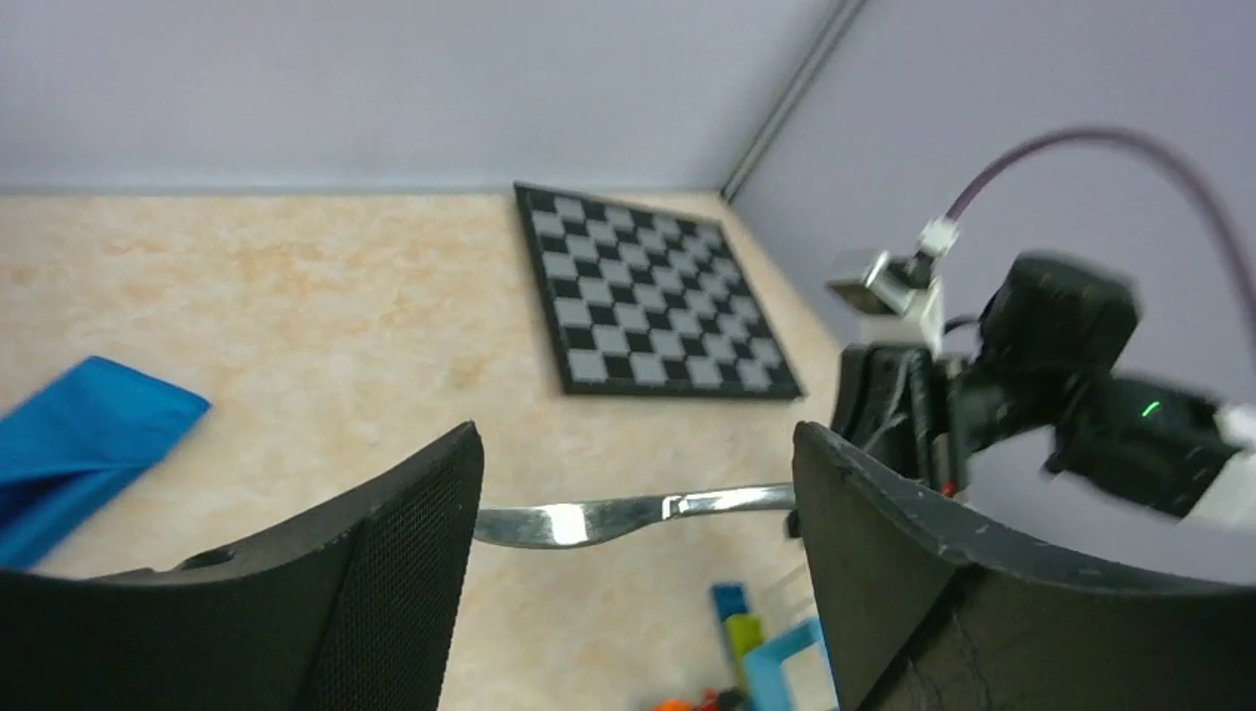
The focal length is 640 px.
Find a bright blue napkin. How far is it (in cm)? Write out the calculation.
Position in the image: (107, 421)
Edge pixels: (32, 397), (113, 495)
Apparent size = √((113 - 32)² + (495 - 397)²) = 127 px
Real size ≈ 8.6 cm
Depth = focal length · real size / apparent size = 640 · 8.6 / 127 = 43.3 cm
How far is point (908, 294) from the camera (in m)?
0.361
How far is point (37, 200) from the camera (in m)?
0.525
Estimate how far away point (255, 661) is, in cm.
6.1
